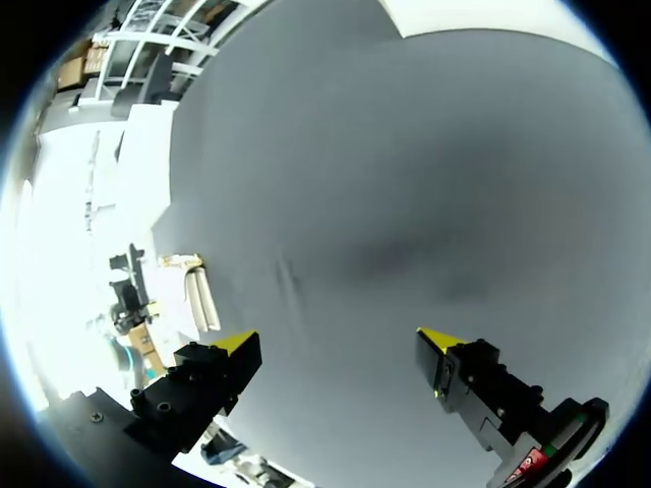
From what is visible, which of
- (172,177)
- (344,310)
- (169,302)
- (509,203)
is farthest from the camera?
(172,177)

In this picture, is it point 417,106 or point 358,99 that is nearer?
point 417,106

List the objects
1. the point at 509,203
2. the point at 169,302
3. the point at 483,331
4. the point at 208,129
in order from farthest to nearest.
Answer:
the point at 169,302, the point at 208,129, the point at 483,331, the point at 509,203

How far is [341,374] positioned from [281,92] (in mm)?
350

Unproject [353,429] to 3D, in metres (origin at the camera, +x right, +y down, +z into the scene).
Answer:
(0.025, 0.263, 0.239)

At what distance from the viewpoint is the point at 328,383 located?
24.2cm

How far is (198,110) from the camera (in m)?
0.308

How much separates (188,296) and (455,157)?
0.422 m

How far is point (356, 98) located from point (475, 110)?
0.355ft

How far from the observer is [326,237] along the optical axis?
0.677 ft

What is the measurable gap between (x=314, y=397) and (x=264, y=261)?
8.12 inches

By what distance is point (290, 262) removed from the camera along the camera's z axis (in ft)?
0.769

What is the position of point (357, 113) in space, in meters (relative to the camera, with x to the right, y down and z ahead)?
(0.019, -0.127, 0.167)

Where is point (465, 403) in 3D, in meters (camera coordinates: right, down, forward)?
(0.046, 0.054, 0.052)

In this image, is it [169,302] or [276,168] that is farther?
[169,302]

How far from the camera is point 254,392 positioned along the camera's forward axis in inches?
13.94

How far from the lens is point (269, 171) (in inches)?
9.03

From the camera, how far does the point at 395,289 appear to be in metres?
0.181

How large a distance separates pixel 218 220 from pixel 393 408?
358 millimetres

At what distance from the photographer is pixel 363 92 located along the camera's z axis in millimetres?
160

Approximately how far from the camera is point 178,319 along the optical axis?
0.341 meters

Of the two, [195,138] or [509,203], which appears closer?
[509,203]

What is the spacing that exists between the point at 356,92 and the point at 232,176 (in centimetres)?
20.1
